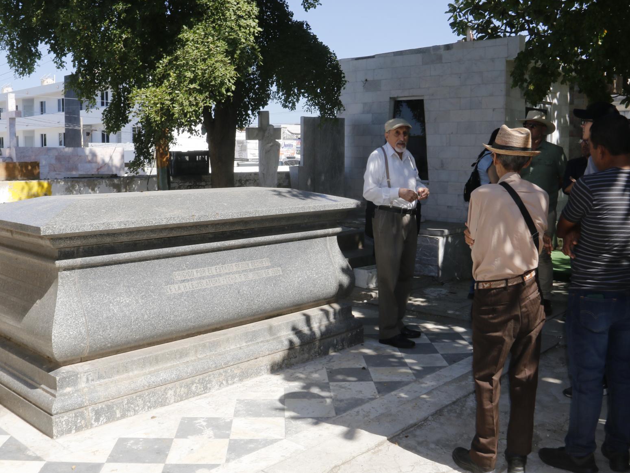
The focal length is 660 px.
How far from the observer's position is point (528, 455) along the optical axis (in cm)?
379

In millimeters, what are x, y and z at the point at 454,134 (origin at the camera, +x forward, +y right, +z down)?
(9953, 2108, -1541)

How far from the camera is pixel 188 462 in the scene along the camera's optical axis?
12.1 ft

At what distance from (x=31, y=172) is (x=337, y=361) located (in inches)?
223

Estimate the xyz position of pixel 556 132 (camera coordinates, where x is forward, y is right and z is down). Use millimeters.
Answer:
(11676, 4283, -1839)

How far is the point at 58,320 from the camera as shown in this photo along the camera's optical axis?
4.02 metres

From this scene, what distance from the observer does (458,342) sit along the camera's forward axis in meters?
5.97

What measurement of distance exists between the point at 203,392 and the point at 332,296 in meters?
1.50

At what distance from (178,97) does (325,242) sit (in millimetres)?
3699

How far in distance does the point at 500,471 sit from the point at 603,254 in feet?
4.25

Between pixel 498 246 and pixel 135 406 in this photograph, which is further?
pixel 135 406

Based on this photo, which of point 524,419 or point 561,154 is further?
point 561,154

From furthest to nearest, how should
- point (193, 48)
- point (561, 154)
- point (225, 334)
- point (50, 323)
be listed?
point (193, 48)
point (561, 154)
point (225, 334)
point (50, 323)

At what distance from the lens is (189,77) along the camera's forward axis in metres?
8.46

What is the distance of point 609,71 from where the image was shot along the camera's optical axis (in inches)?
296

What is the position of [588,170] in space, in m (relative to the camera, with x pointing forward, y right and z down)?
(5.28, 2.19, -0.53)

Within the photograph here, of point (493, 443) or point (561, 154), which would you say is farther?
point (561, 154)

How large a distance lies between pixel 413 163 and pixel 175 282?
2.44 meters

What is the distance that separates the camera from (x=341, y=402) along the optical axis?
457 centimetres

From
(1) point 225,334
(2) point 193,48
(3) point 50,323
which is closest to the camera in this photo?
(3) point 50,323

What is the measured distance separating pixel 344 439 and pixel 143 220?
187cm

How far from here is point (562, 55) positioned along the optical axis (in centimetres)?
701

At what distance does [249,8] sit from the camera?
29.8 feet
